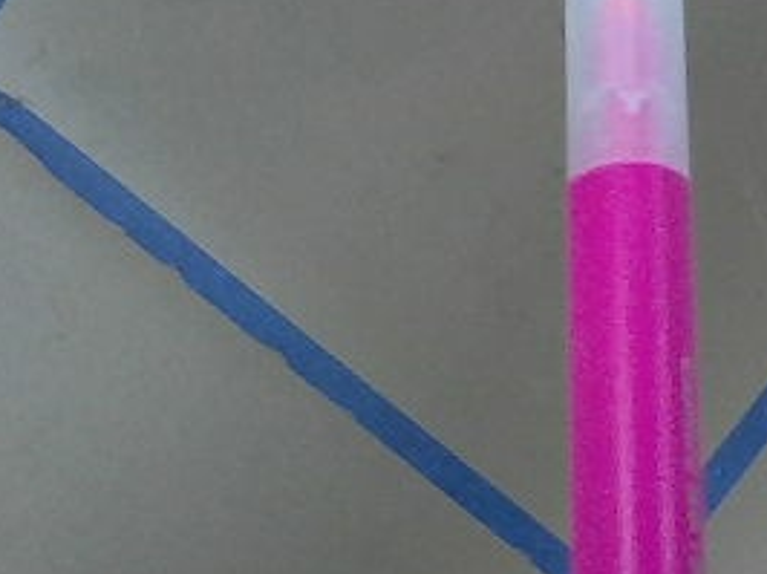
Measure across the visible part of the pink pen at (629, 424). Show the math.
Actual span ≈ 1.4 cm
Opposite edges: (571, 427), (695, 422)
Span in the image = √((695 - 571)² + (427 - 422)²) = 124 px
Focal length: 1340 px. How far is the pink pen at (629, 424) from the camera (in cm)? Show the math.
Distance = focal length × actual span / span in the image = 1340 × 1.4 / 124 = 15.1 cm
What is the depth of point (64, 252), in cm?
38.4
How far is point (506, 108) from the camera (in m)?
0.384
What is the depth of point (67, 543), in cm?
39.0
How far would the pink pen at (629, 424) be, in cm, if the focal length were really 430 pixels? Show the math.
Distance = focal length × actual span / span in the image = 430 × 1.4 / 124 = 4.9 cm
